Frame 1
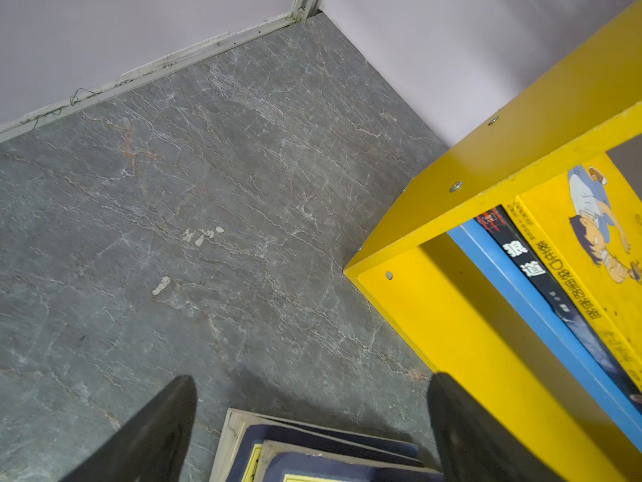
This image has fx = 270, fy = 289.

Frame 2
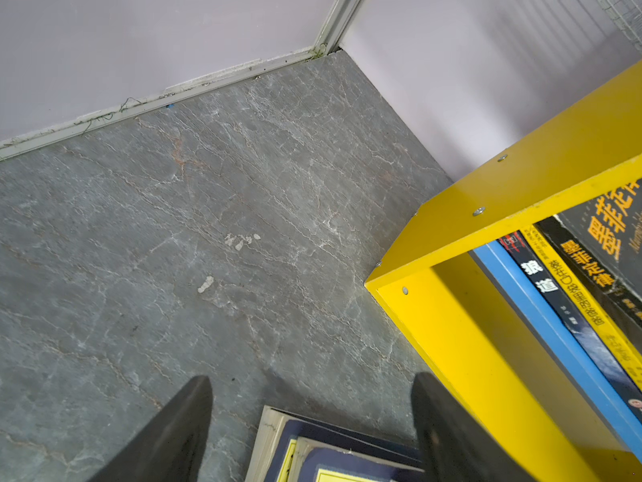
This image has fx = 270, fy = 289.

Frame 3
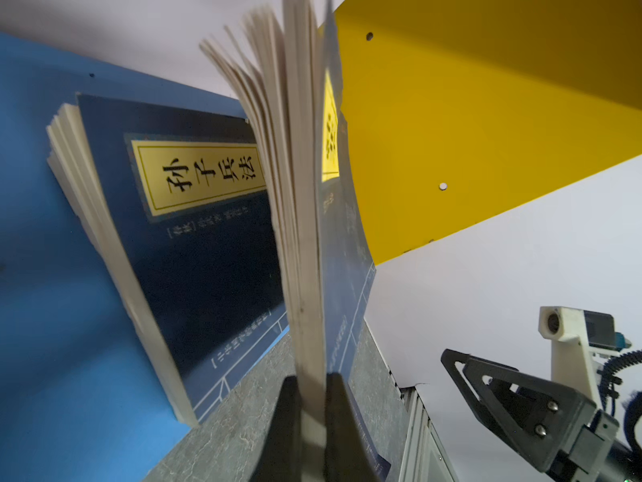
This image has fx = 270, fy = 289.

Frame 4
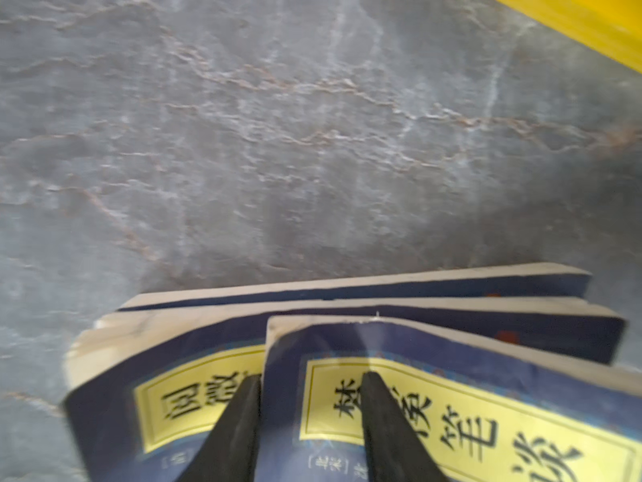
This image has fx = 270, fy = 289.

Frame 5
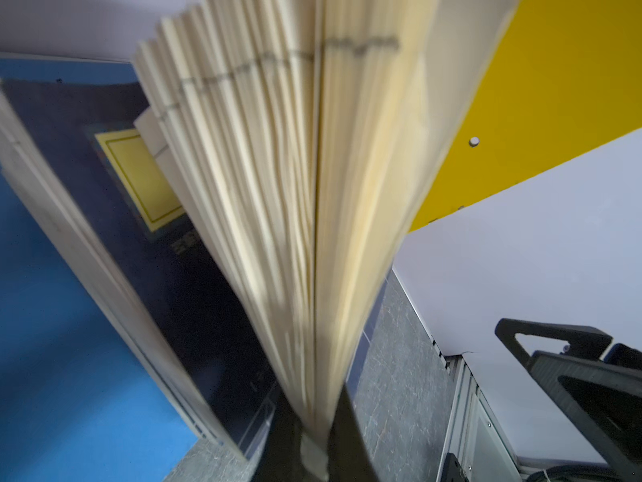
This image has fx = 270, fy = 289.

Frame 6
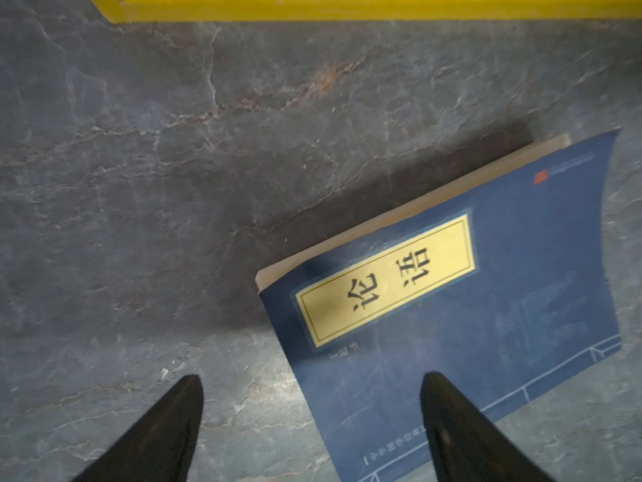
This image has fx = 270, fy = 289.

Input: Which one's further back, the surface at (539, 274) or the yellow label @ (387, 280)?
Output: When the surface at (539, 274) and the yellow label @ (387, 280) are compared by camera distance, the farther is the surface at (539, 274).
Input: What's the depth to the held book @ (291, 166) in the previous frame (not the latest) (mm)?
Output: The held book @ (291, 166) in the previous frame (not the latest) lies at roughly 58 millimetres from the camera.
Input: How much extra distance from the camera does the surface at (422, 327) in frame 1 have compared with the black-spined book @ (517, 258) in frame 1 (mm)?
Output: Relative to the camera, the surface at (422, 327) in frame 1 is deeper than the black-spined book @ (517, 258) in frame 1 by 123 millimetres.
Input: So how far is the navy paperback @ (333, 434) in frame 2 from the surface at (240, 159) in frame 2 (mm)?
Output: The navy paperback @ (333, 434) in frame 2 and the surface at (240, 159) in frame 2 are 271 millimetres apart.
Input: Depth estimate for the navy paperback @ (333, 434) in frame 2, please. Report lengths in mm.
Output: The camera's distance to the navy paperback @ (333, 434) in frame 2 comes out to 222 millimetres.
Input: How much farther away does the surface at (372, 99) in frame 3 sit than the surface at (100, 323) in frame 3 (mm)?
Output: The surface at (372, 99) in frame 3 sits deeper in the scene than the surface at (100, 323) in frame 3, by 111 millimetres.
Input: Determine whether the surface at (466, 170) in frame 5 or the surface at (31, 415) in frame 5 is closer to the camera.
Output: Comparing the surface at (466, 170) in frame 5 and the surface at (31, 415) in frame 5, the smaller distance from the camera belongs to the surface at (31, 415) in frame 5.
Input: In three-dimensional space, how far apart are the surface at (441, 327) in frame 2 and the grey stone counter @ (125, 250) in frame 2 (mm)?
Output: The real-world distance between the surface at (441, 327) in frame 2 and the grey stone counter @ (125, 250) in frame 2 is approximately 360 millimetres.
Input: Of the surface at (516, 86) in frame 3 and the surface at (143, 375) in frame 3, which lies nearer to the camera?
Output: When the surface at (516, 86) in frame 3 and the surface at (143, 375) in frame 3 are compared by distance to the camera, the closer is the surface at (143, 375) in frame 3.
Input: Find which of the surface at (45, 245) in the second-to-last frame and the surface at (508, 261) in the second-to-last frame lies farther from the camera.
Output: Of the surface at (45, 245) in the second-to-last frame and the surface at (508, 261) in the second-to-last frame, the one sitting further away is the surface at (508, 261) in the second-to-last frame.
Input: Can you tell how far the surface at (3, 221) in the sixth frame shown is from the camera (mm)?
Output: The surface at (3, 221) in the sixth frame shown has a depth from the camera of 126 millimetres.
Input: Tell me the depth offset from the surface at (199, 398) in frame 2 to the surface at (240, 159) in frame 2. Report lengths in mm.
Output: With the surface at (199, 398) in frame 2 set to zero depth, the surface at (240, 159) in frame 2 sits at 224 millimetres.
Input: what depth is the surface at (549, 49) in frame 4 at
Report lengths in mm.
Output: The camera is separated from the surface at (549, 49) in frame 4 by 119 millimetres.
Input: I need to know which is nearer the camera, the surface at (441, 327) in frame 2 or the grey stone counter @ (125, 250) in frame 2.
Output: Depth-wise, of the surface at (441, 327) in frame 2 and the grey stone counter @ (125, 250) in frame 2, the nearer is the grey stone counter @ (125, 250) in frame 2.
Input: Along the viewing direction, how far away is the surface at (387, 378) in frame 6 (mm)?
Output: From where the picture was taken, the surface at (387, 378) in frame 6 is about 142 millimetres away.
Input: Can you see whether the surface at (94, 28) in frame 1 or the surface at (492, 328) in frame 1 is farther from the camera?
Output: Comparing how far the surface at (94, 28) in frame 1 and the surface at (492, 328) in frame 1 are from the camera, the farther is the surface at (492, 328) in frame 1.
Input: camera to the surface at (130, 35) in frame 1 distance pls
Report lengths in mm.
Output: The camera's distance to the surface at (130, 35) in frame 1 comes out to 284 millimetres.
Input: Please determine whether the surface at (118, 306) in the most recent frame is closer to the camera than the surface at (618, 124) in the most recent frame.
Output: yes
